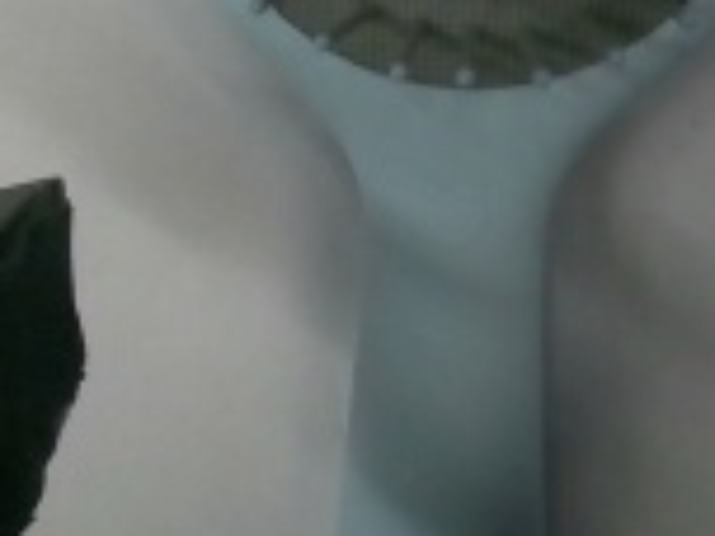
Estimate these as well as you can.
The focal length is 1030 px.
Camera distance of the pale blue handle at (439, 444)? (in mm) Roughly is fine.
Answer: 113 millimetres.
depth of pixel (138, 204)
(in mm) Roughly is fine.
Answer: The depth is 135 millimetres.
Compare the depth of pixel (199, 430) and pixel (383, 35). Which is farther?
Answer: Pixel (199, 430) lies farther out.
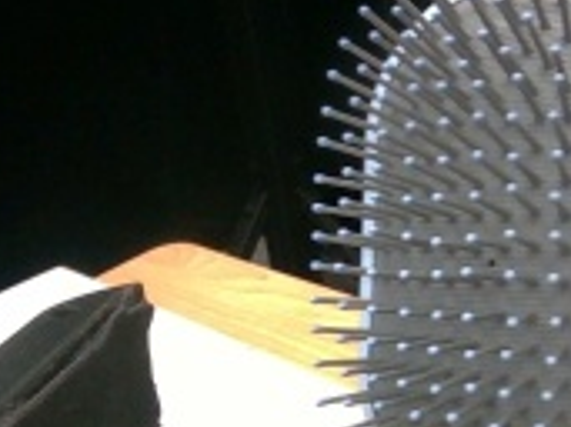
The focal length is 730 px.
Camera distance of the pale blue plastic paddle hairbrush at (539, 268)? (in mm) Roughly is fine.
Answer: 119 millimetres.
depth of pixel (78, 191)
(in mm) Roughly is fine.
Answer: The depth is 1258 millimetres.
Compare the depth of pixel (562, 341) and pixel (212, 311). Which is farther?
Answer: Pixel (212, 311) lies farther out.
